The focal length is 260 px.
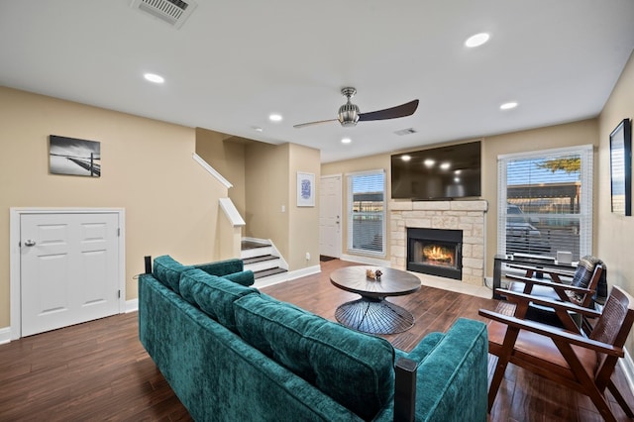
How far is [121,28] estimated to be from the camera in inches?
71.6

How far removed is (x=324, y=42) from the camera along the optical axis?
6.42 feet

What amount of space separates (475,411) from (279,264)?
406cm

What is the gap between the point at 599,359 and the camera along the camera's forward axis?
5.24ft

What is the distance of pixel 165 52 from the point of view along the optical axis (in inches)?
82.0

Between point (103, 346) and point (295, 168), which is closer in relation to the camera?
point (103, 346)

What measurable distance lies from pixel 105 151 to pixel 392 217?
16.2 ft

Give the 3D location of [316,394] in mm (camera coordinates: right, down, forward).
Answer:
(-2, 618, 876)

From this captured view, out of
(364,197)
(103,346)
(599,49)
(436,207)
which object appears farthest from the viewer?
(364,197)

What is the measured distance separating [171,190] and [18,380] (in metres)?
2.39

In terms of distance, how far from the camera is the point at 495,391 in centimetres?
175

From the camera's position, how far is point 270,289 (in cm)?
427

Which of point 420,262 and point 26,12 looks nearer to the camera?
point 26,12

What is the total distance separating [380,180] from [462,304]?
3.16m

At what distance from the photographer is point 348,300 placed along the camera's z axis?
3.74 meters

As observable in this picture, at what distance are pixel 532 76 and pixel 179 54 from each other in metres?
3.15

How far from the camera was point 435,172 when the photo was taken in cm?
491

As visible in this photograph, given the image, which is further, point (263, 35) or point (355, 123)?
point (355, 123)

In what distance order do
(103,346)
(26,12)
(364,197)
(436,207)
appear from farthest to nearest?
(364,197)
(436,207)
(103,346)
(26,12)

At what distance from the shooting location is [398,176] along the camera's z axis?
18.0 ft

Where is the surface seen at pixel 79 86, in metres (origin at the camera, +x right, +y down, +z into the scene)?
(-2.41, -1.26, 2.65)

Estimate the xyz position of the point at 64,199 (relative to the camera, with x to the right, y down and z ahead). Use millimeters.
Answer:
(-2878, -130, 2973)

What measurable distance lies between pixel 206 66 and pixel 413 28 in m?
1.72
